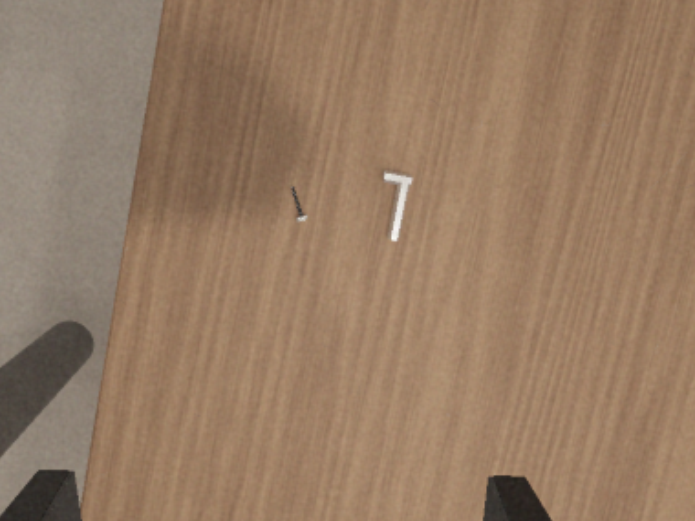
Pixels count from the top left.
### Quick one: depth of the surface at 66,202?
The surface at 66,202 sits about 113.1 cm away.

### the depth at the hex key @ 399,200?
Its depth is about 38.9 cm.

### Between the surface at 207,88 and the surface at 46,192, what's closest to the camera?
That's the surface at 207,88.

